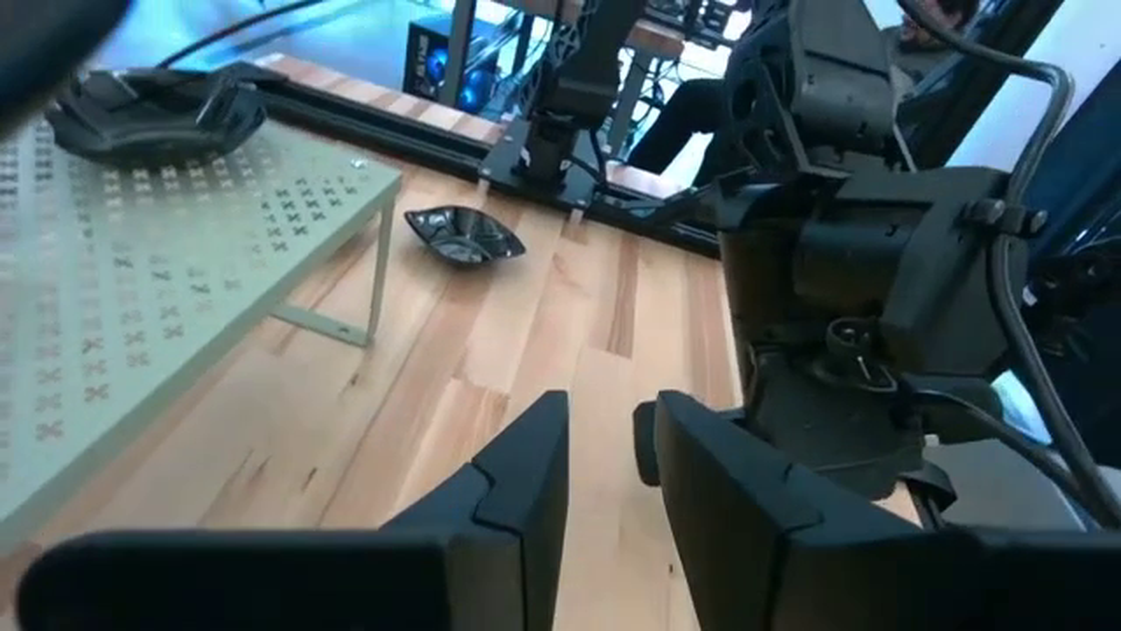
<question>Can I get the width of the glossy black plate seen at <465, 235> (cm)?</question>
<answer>Looks like 8.4 cm.</answer>
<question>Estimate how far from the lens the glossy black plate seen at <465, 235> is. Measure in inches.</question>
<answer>I'd estimate 20.2 in.</answer>
